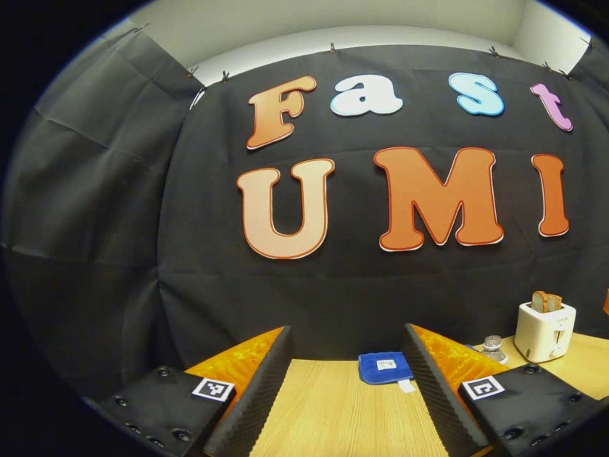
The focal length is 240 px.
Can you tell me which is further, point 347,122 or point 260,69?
point 260,69

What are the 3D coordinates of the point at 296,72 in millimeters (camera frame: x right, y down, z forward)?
(-69, -713, 746)

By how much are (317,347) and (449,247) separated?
0.510 metres

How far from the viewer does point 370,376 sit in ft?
1.574

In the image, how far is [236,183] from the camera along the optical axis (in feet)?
2.418

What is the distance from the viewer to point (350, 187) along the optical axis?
2.046ft

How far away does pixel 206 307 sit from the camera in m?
0.701

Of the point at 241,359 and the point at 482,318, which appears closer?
the point at 241,359

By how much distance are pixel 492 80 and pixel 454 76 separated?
169mm

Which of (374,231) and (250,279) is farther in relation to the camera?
(250,279)

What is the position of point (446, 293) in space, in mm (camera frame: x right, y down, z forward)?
(361, 194, 498)

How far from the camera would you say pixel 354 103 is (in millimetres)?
660

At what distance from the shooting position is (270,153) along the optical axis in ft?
2.366

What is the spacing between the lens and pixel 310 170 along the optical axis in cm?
67.0

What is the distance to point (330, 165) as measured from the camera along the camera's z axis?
0.651 meters

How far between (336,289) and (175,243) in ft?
1.843

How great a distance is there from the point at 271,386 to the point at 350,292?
53.8cm

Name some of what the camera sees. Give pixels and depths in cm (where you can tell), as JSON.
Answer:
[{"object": "wooden table", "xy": [330, 423]}, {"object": "folded blue cloth", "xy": [383, 368], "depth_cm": 49.5}, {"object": "white toaster", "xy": [545, 331]}, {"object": "small glass shaker", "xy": [494, 347]}]
